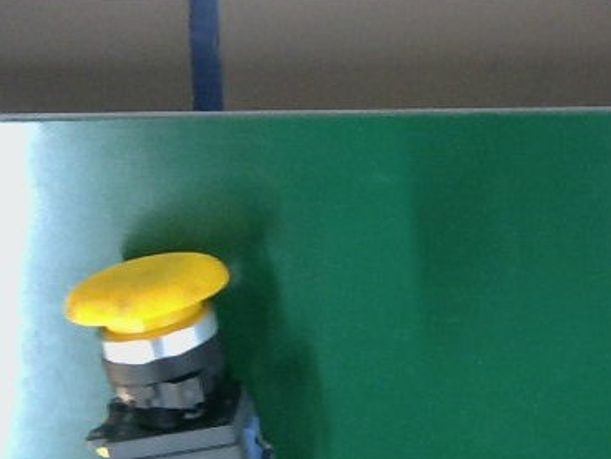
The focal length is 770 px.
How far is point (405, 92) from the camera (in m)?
0.27
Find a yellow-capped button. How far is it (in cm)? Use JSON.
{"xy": [148, 295], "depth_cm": 18.7}
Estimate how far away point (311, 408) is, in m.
0.22
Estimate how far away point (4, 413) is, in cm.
21.6
